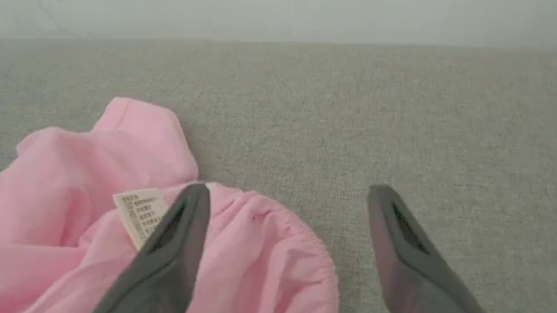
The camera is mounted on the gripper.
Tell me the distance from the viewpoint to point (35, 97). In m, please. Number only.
0.334
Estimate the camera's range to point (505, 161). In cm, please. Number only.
24.0
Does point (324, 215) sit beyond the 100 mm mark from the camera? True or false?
True.
